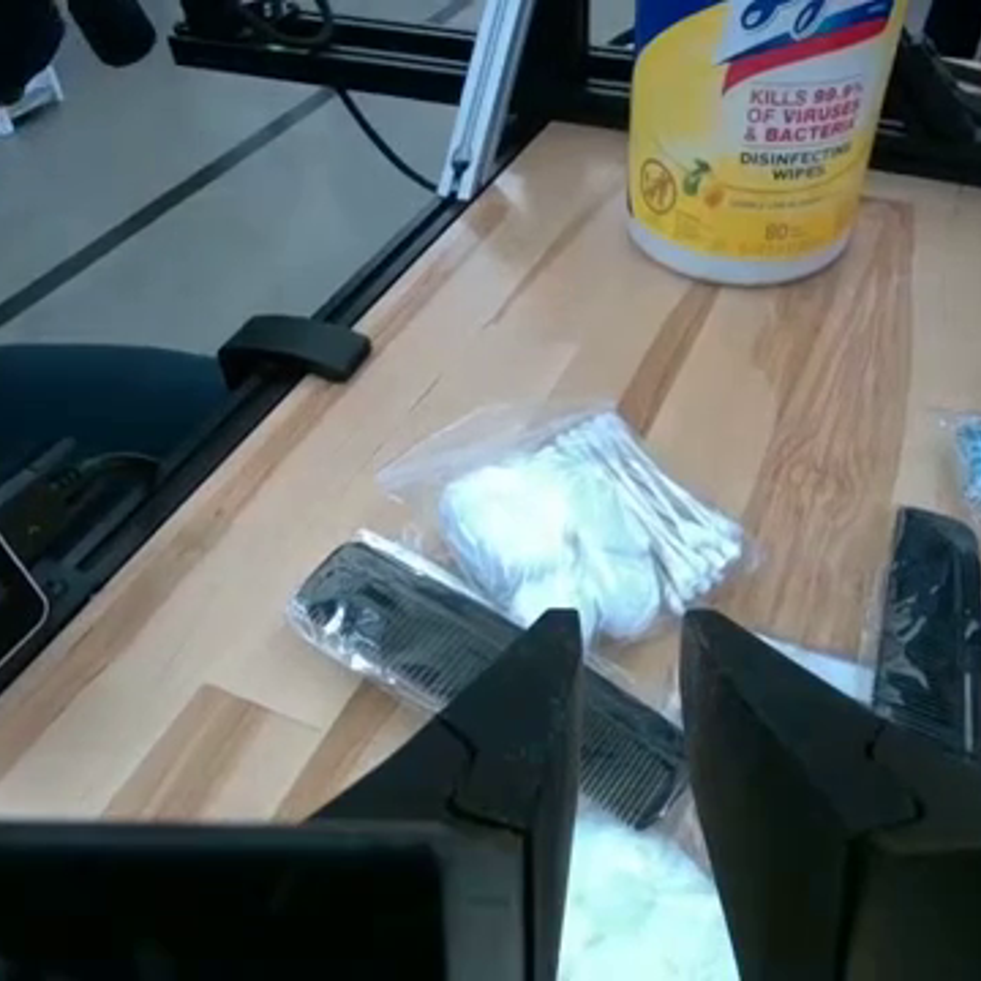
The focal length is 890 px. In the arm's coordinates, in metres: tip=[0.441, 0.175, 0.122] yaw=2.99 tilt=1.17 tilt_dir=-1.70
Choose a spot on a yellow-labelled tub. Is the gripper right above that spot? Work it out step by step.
Yellow-labelled tub: pixel (758, 137)
Where the gripper would land: (613, 964)
Gap right in the image ~ 0.071 m
Gap up in the image ~ 0.291 m
Image right, in the arm's axes = (cos(yaw), sin(yaw)) = (cos(2.99), sin(2.99)) = (-0.989, 0.151)
Image up, in the arm's axes = (-sin(yaw), cos(yaw)) = (-0.151, -0.989)
Move = gap right * image right + gap up * image up = 0.071 * (-0.989, 0.151) + 0.291 * (-0.151, -0.989) = (-0.114, -0.277) m
New position = tip + move = (0.441, 0.175) + (-0.114, -0.277) = (0.327, -0.102) m
Distance to move = sqrt((-0.114)**2 + (-0.277)**2) = 0.300 m
Lined up (within 0.02 m)? 0.300 >= 0.02, so no
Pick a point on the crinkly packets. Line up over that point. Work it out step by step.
Crinkly packets: pixel (576, 532)
Where the gripper would land: (613, 964)
Gap right in the image ~ -0.006 m
Gap up in the image ~ 0.123 m
Image right, in the arm's axes = (cos(yaw), sin(yaw)) = (cos(2.99), sin(2.99)) = (-0.989, 0.151)
Image up, in the arm's axes = (-sin(yaw), cos(yaw)) = (-0.151, -0.989)
Move = gap right * image right + gap up * image up = -0.006 * (-0.989, 0.151) + 0.123 * (-0.151, -0.989) = (-0.013, -0.123) m
New position = tip + move = (0.441, 0.175) + (-0.013, -0.123) = (0.428, 0.052) m
Distance to move = sqrt((-0.013)**2 + (-0.123)**2) = 0.124 m
Lined up before moving (within 0.02 m)? 0.124 >= 0.02, so no
